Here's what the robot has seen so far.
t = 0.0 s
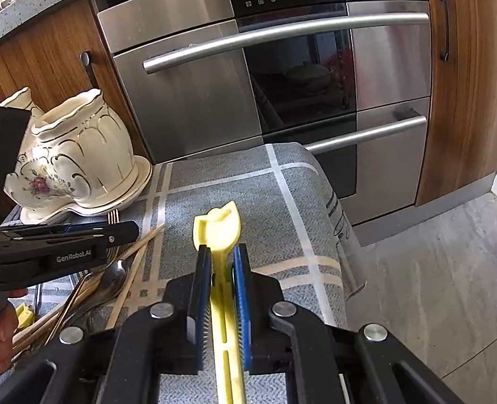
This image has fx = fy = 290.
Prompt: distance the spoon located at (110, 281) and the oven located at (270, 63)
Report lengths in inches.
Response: 15.5 in

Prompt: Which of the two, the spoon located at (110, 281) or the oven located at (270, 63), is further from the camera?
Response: the oven

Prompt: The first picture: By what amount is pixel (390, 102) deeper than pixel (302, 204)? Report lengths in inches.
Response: 10.7 in

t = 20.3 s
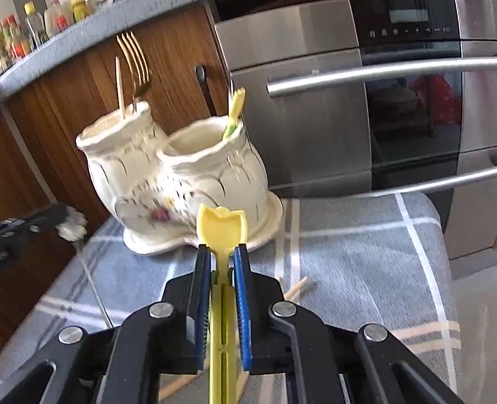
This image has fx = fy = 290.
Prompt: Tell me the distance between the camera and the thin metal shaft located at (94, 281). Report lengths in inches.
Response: 11.9 in

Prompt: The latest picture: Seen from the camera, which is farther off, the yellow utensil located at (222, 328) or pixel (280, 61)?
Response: pixel (280, 61)

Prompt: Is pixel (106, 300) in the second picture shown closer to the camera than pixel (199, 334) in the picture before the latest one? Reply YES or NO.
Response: NO

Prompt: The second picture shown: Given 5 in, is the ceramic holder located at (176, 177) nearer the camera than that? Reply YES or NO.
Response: NO

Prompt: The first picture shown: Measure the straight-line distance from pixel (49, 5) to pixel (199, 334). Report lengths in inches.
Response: 18.1 in

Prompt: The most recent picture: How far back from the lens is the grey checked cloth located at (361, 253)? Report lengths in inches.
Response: 9.8 in

